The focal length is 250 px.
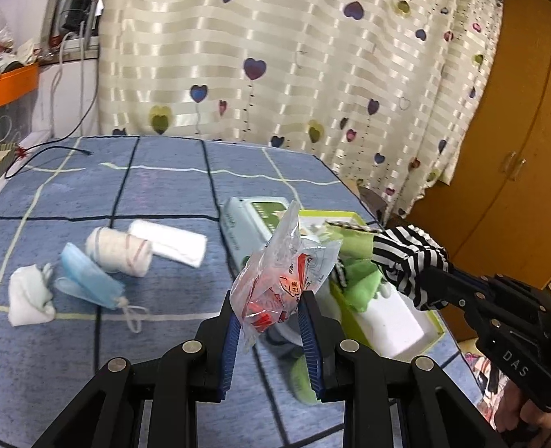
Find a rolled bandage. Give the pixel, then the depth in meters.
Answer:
(120, 250), 0.234 meters

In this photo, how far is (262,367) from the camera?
227 mm

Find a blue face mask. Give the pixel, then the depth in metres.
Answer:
(91, 277), 0.199 metres

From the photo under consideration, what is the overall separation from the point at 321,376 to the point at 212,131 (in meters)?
0.660

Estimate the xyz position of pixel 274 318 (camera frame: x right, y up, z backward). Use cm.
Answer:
(0.0, -4.1, -10.4)

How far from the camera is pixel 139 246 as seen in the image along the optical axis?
0.246 meters

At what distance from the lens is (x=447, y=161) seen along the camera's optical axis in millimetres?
889

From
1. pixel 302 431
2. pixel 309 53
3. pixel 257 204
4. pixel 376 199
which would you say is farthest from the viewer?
pixel 376 199

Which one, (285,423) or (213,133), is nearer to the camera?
(285,423)

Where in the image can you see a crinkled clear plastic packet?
[281,275]

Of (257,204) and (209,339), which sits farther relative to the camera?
(257,204)

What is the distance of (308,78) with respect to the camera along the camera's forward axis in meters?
0.641

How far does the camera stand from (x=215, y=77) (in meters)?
0.546

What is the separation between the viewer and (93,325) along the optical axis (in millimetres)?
192

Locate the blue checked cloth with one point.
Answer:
(64, 361)

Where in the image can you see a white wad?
[30,295]

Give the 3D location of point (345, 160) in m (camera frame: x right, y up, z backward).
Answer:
(0.270, 0.245, -0.929)

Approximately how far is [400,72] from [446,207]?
607 millimetres

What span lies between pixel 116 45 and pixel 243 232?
0.511 meters

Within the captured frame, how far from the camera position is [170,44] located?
0.440 meters

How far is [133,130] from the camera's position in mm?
536

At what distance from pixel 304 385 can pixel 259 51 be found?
720 mm
